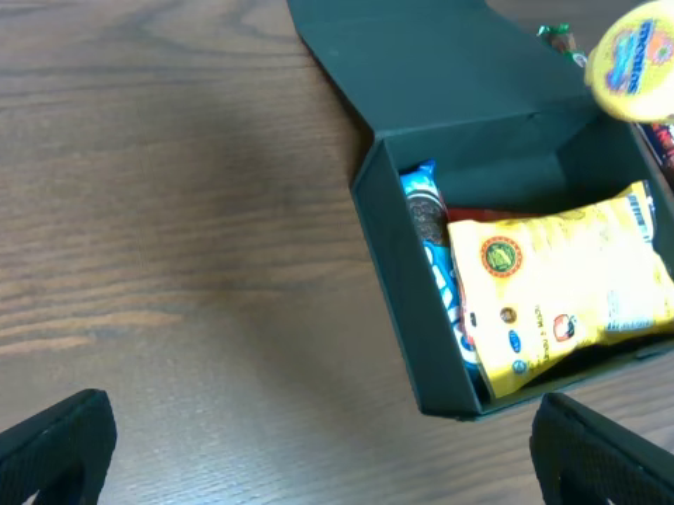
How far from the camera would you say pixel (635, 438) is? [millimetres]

Depth: 73 mm.

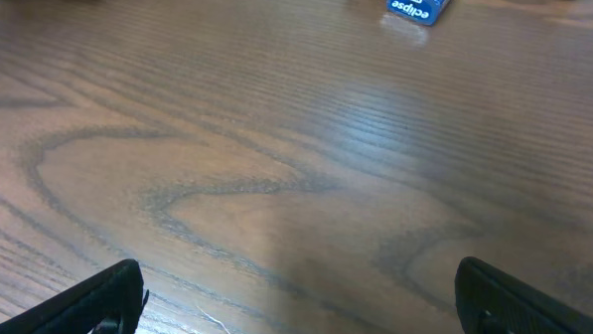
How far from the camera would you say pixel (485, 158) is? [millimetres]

Depth: 196 mm.

